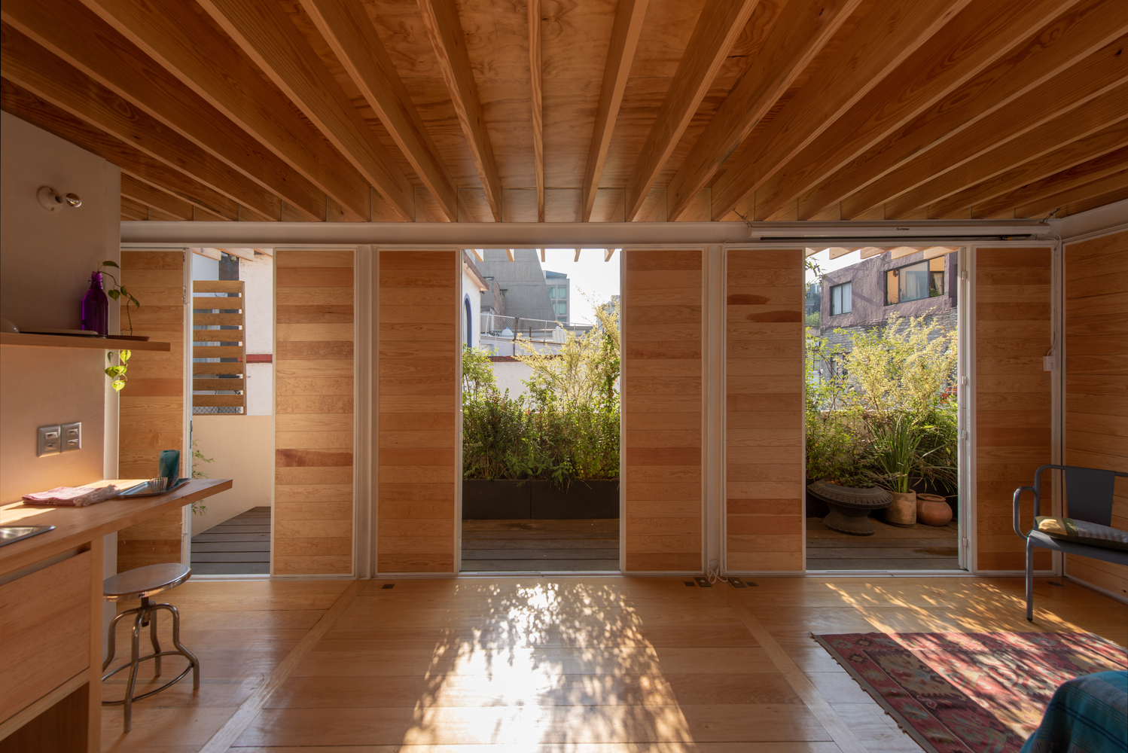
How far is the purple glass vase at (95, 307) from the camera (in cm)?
190.0
